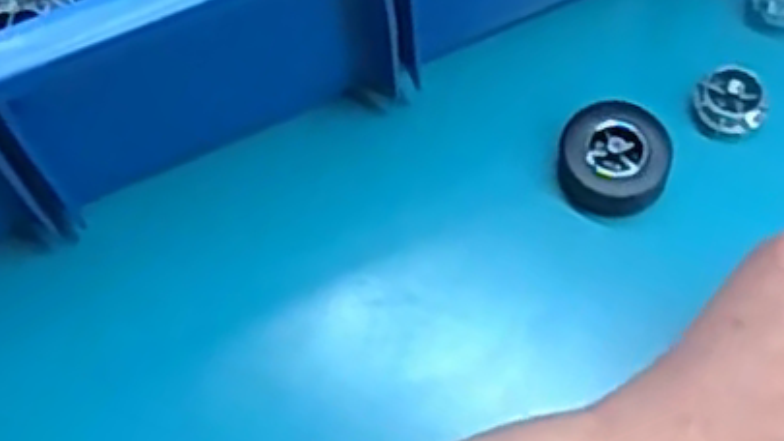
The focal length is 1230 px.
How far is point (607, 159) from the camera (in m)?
0.407
